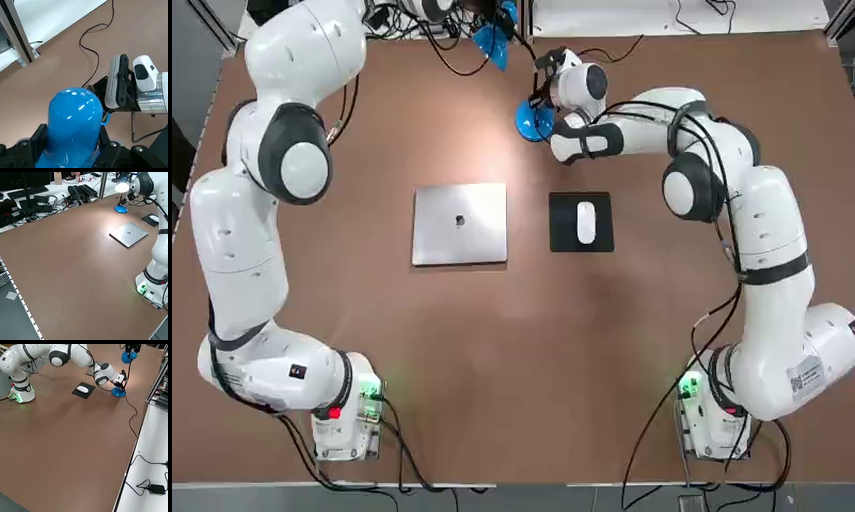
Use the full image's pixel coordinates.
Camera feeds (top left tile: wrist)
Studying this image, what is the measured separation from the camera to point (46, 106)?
44.3 cm

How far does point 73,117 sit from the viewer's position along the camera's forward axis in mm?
118

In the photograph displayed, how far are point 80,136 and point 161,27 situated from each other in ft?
2.240

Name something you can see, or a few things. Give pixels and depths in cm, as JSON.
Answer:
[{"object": "bright blue lampshade", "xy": [74, 119], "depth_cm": 11.8}]

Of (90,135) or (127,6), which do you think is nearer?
(90,135)

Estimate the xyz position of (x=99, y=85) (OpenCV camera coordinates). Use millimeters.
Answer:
(39, 3, 343)

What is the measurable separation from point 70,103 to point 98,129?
3.9 centimetres

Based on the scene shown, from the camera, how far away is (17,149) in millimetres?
95

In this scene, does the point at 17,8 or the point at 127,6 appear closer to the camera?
the point at 17,8

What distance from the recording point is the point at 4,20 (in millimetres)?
277

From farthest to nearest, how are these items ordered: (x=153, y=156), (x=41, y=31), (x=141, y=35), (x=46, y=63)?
(x=141, y=35) > (x=41, y=31) > (x=46, y=63) > (x=153, y=156)

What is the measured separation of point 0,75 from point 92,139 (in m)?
0.444

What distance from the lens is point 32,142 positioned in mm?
109

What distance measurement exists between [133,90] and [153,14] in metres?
0.532

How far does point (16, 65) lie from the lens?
0.470 metres

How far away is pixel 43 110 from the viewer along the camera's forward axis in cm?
43.7

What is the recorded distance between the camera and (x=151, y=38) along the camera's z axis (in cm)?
59.1

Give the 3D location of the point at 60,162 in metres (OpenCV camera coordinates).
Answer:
(-0.022, 0.076, 0.127)
